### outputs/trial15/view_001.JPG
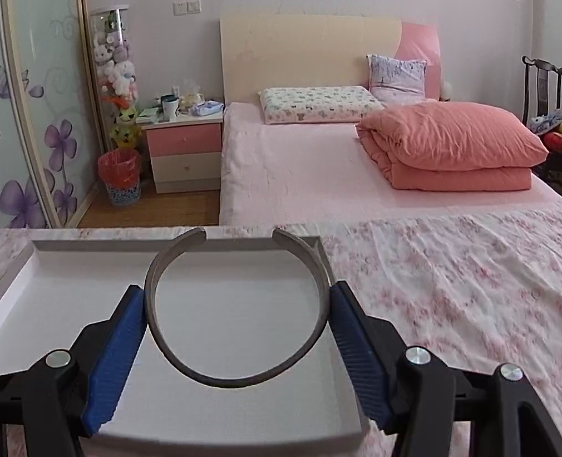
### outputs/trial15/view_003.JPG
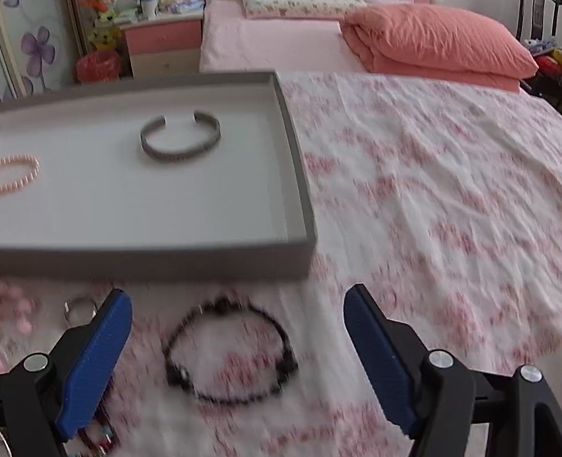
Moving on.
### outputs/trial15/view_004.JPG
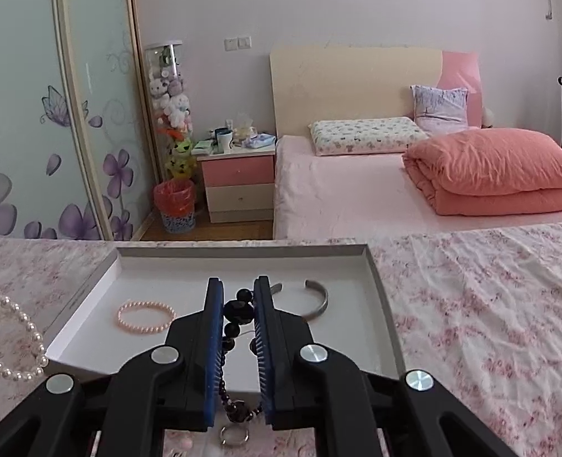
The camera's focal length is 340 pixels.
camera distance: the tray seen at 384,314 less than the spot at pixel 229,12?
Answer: Yes
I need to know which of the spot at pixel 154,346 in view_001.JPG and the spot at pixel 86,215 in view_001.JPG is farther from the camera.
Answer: The spot at pixel 86,215 in view_001.JPG sits farther back.
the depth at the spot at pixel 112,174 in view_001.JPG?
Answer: The camera is 5.8 feet from the spot at pixel 112,174 in view_001.JPG.
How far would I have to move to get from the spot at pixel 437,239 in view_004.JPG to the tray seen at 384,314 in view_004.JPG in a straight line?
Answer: I get 0.7 feet.
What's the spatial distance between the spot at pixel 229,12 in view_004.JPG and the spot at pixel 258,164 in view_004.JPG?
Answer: ~3.4 feet
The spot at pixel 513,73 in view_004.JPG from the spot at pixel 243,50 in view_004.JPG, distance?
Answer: It comes to 6.7 feet.
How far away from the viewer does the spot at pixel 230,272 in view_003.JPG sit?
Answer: I'd say 0.6 feet.
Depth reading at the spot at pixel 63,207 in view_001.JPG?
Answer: 5.1 feet, roughly.
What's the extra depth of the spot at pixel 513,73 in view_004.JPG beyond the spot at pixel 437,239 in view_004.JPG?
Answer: Estimated 5.0 feet.
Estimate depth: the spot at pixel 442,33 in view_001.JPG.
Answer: Depth: 6.4 feet.
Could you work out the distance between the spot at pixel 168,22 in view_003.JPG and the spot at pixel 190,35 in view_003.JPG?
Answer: Around 0.5 feet, point to point.
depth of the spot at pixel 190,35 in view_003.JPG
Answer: It's about 5.2 feet away.
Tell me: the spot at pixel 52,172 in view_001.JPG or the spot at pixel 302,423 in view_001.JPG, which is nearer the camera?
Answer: I'd say the spot at pixel 302,423 in view_001.JPG.
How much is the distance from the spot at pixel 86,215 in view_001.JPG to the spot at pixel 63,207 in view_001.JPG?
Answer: About 0.7 feet.
